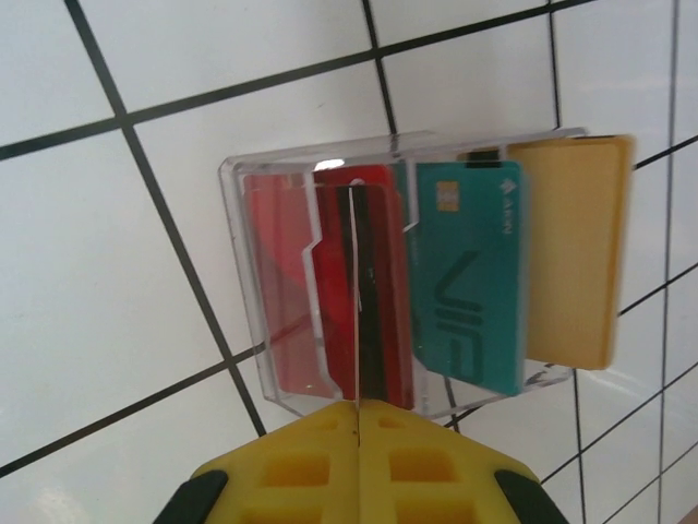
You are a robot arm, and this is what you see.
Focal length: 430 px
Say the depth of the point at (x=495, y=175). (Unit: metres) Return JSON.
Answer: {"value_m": 0.140}
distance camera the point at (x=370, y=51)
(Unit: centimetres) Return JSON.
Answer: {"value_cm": 17.3}
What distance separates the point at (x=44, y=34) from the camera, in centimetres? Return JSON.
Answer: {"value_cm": 12.8}
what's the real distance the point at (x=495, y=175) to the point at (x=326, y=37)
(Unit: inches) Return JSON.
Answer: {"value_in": 3.3}
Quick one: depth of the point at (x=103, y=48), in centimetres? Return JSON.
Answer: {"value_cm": 13.5}
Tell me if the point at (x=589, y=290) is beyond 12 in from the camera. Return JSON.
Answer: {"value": false}
